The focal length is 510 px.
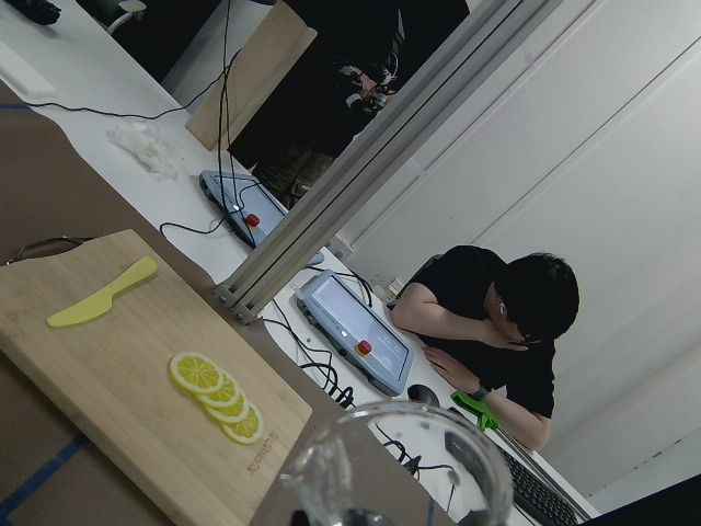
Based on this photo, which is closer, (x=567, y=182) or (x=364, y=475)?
(x=364, y=475)

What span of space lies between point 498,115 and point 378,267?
3.127ft

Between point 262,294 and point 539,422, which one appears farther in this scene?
point 539,422

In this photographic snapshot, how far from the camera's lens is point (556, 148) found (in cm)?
234.1

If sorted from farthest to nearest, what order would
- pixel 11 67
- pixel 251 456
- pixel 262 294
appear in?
pixel 11 67 → pixel 262 294 → pixel 251 456

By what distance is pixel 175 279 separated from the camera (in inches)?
24.83

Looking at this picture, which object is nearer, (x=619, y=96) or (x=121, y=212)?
(x=121, y=212)

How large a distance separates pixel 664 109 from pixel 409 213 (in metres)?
1.211

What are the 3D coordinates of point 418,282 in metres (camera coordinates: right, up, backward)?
(0.190, -0.059, -1.433)

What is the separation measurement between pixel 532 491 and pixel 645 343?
1.573 metres

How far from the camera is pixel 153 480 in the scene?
42.6 cm

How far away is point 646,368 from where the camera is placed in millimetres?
2299

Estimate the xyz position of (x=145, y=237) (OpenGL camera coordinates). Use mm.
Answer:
(-275, 32, -674)

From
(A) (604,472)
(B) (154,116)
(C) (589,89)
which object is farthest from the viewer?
(C) (589,89)

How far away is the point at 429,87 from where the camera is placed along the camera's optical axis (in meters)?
0.563

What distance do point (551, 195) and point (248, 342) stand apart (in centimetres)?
209.7

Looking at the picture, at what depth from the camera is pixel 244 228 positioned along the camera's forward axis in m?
1.067

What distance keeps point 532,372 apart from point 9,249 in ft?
4.181

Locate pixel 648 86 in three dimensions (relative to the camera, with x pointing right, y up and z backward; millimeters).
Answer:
(1293, 763, -2197)

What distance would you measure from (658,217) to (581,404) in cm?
95.6

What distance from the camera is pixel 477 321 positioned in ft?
4.346

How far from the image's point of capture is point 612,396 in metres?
2.339

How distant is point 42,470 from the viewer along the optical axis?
0.384 meters
